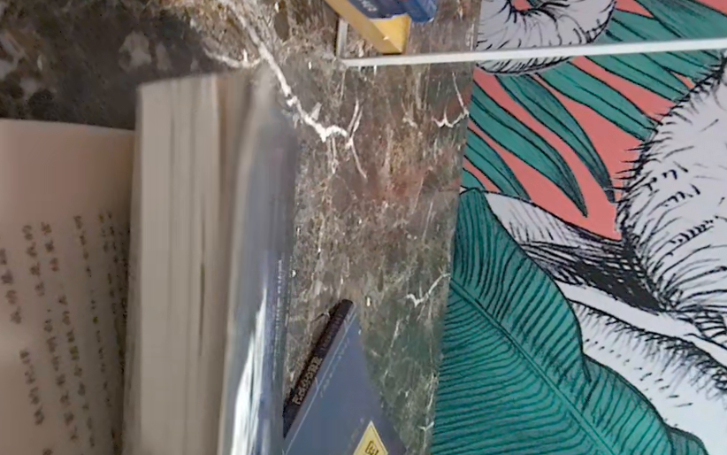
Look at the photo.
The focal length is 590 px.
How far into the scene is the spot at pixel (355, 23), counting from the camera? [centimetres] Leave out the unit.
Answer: 29.2
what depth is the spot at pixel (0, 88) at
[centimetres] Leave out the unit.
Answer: 13.4
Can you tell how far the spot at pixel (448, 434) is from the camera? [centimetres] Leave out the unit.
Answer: 84.0
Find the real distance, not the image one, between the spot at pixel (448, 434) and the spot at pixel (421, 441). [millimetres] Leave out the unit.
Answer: 145
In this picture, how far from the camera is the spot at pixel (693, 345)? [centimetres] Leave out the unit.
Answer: 77.3
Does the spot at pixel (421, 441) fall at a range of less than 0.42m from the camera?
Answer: no
